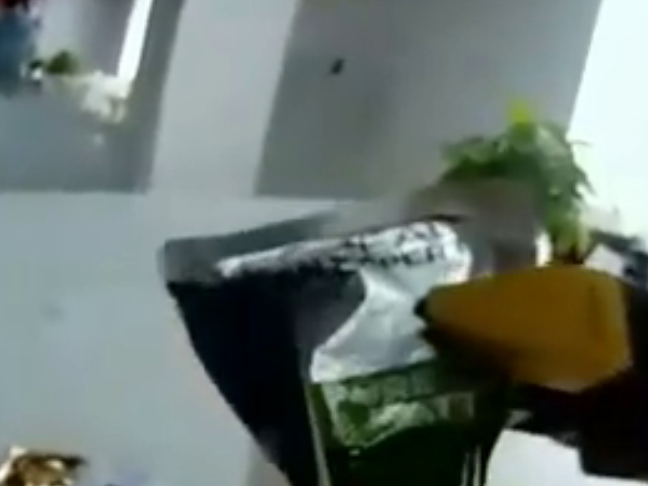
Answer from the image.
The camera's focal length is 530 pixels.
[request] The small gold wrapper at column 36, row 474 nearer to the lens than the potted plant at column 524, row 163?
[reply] yes
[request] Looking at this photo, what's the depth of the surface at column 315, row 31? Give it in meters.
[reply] 3.402 m
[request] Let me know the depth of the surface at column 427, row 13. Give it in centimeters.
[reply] 284.2 cm
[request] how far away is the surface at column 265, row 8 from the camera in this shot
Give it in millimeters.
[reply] 2752 mm
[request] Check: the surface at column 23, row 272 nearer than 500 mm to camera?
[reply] no
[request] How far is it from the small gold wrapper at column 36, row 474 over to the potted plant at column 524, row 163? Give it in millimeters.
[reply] 1003 mm
